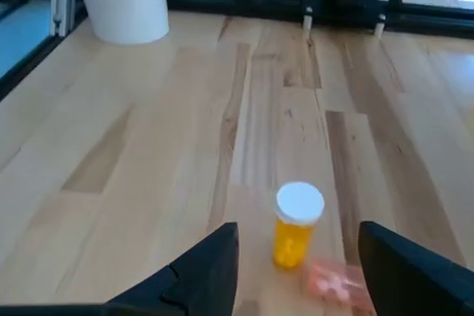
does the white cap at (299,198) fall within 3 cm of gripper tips No
